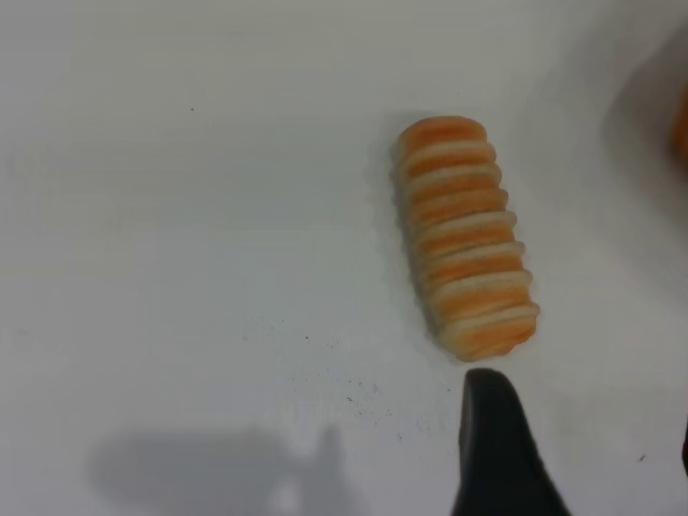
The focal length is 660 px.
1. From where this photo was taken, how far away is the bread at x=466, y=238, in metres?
0.318
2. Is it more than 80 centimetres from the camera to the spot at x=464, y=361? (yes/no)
No
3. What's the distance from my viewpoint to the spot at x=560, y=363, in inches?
14.1
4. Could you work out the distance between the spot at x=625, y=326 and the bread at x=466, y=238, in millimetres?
123
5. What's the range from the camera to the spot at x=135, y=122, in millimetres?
357
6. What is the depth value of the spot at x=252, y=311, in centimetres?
33.5
